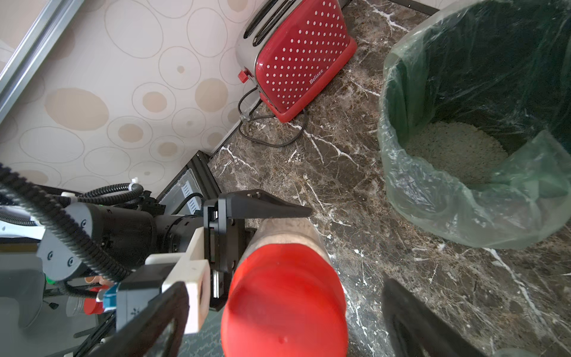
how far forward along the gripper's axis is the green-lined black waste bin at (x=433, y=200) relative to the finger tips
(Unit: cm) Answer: 10 centimeters
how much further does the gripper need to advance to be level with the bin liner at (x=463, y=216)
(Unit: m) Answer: 0.08 meters
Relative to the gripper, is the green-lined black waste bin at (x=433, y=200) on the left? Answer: no
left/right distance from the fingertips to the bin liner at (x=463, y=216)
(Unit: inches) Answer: 6 inches to the right
